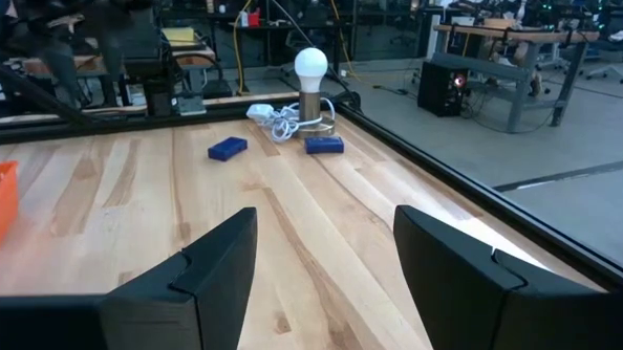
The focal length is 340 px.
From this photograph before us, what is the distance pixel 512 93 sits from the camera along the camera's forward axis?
124.71 inches

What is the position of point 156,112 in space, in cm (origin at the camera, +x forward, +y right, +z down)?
(65.6, -30.2, -12.2)

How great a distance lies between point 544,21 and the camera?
2870 mm

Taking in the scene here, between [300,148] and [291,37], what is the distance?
3338mm

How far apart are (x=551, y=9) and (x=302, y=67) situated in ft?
10.564

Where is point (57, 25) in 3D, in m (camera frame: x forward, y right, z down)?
(0.361, -0.278, -0.164)

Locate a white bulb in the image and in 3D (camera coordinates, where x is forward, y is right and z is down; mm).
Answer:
[310, 62], at (592, -1, -196)

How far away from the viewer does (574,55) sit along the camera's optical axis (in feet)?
9.776

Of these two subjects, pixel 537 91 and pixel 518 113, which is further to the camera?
pixel 537 91

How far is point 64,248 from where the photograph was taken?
13.45 inches

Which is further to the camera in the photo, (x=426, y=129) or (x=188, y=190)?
(x=426, y=129)

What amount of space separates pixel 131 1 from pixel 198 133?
0.295 meters

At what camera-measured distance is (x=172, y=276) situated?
0.213 ft

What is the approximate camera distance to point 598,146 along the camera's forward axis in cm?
278.2

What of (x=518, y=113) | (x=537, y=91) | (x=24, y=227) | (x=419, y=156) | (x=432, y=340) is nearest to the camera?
(x=432, y=340)

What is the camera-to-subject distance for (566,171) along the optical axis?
7.767 feet

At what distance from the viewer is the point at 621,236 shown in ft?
5.675

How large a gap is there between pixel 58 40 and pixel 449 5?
3816mm
